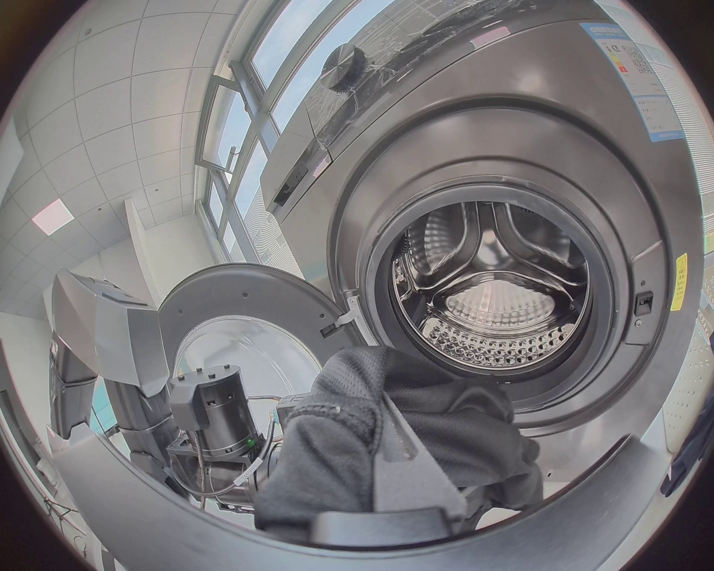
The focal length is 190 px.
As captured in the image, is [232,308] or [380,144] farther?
[232,308]

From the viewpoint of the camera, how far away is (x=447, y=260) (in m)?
0.481

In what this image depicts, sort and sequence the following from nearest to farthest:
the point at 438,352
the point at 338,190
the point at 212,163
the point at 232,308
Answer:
the point at 338,190 → the point at 232,308 → the point at 438,352 → the point at 212,163

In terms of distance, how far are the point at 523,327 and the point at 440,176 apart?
45.5cm

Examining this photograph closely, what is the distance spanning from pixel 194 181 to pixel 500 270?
13.414 ft

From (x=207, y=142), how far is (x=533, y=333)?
3.374 metres

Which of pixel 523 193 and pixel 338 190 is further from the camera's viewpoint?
pixel 338 190

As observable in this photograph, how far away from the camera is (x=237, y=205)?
225.8 centimetres

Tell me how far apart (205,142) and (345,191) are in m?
2.945

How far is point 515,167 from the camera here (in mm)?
115

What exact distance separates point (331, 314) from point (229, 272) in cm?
17.9

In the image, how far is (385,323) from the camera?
314mm

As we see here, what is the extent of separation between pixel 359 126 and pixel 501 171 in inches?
5.85

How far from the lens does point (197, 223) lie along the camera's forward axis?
3024 millimetres

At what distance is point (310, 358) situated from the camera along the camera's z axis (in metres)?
0.307

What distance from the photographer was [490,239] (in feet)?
1.226

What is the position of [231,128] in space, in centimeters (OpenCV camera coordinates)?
(-143.7, -177.8, 156.4)

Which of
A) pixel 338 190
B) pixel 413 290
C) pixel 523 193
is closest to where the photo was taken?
pixel 523 193

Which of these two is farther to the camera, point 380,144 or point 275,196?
point 275,196

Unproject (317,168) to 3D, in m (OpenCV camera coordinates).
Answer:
(-0.054, -0.159, 0.235)

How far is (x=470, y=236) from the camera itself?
0.401 metres

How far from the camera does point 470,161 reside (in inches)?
5.46

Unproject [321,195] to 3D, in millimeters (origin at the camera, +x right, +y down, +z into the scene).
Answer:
(-51, -127, 257)
